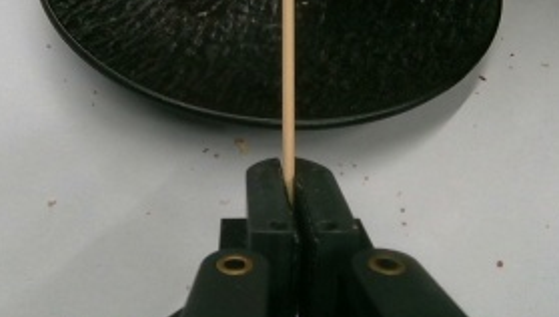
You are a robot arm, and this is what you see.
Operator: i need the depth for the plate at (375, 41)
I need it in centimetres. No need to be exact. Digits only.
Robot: 19
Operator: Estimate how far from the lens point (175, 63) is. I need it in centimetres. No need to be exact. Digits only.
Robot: 16
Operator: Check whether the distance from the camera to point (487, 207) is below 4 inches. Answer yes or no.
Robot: No.
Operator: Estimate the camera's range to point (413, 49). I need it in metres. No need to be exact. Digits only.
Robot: 0.19
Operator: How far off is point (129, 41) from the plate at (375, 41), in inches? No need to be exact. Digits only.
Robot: 4
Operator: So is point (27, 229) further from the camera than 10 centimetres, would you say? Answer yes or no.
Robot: Yes.
